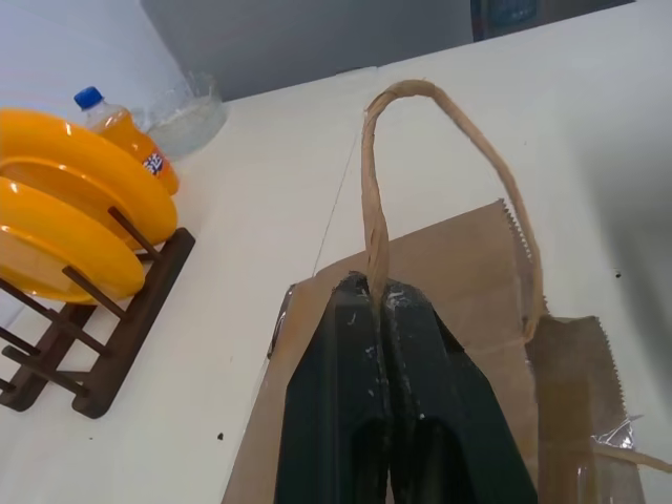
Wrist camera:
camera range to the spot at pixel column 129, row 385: 367mm
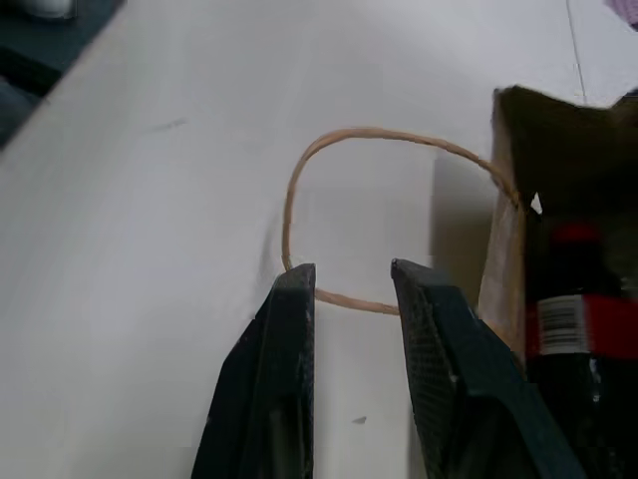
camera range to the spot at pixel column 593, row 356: 156mm
